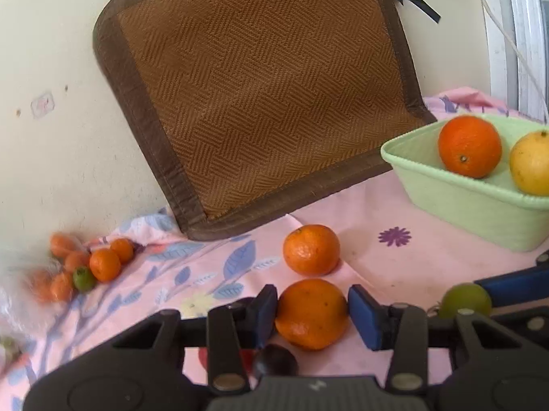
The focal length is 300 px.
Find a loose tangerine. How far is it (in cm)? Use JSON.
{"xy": [311, 250], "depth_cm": 19.7}
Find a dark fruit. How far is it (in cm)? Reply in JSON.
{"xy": [276, 360], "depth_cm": 13.5}
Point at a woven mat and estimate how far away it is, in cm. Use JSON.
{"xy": [262, 78], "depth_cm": 32.1}
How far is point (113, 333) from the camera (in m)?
0.19
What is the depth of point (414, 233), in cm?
22.7
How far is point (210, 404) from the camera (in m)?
0.05
